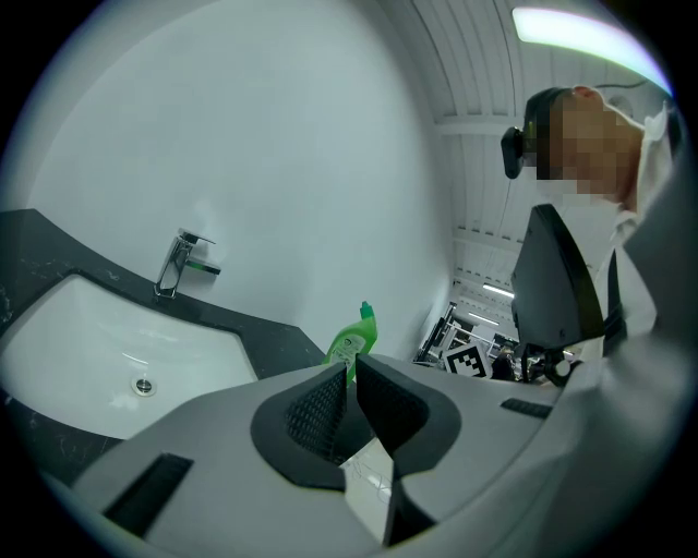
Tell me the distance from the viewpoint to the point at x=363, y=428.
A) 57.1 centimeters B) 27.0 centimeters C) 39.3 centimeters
B)
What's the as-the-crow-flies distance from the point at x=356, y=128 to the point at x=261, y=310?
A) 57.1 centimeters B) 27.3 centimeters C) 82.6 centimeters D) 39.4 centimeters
C)
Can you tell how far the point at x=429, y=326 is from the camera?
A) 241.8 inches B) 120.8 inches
B)
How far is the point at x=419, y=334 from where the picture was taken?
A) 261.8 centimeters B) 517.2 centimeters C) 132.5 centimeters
A)
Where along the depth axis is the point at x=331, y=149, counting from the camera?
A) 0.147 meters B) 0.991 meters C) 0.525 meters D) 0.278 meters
C)
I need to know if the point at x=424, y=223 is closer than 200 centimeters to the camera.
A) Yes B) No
A)
